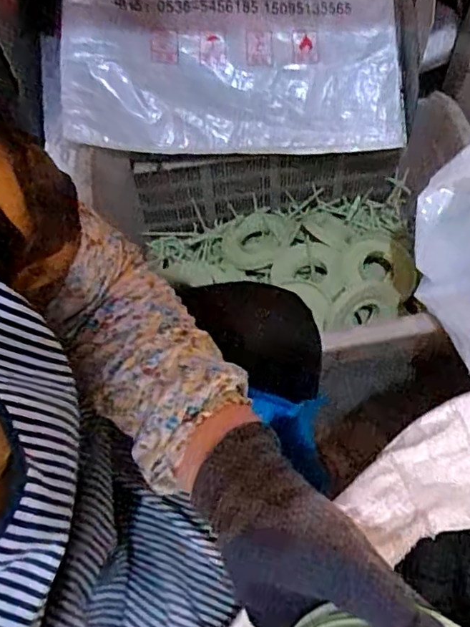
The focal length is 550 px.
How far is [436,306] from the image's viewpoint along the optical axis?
0.697 m

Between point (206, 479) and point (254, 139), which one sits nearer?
point (206, 479)

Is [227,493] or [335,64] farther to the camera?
[335,64]

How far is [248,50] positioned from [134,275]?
0.642m

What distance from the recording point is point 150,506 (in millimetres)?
503

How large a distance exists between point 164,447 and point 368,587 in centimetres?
14.2

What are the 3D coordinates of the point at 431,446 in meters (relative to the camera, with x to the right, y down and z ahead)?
(0.171, 0.114, 0.484)

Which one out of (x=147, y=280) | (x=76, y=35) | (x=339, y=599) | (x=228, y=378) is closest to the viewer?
(x=339, y=599)

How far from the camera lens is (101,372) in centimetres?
39.3

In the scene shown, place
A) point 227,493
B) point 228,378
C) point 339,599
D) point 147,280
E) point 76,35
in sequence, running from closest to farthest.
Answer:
1. point 339,599
2. point 227,493
3. point 228,378
4. point 147,280
5. point 76,35

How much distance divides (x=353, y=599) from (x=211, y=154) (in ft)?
2.436

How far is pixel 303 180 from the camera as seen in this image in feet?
3.291

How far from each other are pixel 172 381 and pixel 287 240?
715 millimetres

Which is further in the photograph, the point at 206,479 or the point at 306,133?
the point at 306,133

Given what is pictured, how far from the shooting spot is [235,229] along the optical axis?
3.443 ft

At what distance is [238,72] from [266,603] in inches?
31.59

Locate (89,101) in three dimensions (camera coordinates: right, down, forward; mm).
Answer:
(-232, -340, 867)

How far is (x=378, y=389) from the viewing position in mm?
889

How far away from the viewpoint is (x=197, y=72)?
0.896 meters

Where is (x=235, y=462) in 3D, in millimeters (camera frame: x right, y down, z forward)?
(1, 81, 328)

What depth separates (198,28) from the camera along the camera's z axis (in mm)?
884

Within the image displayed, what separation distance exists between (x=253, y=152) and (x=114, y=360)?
0.602 meters

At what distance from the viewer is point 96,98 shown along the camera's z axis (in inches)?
34.22
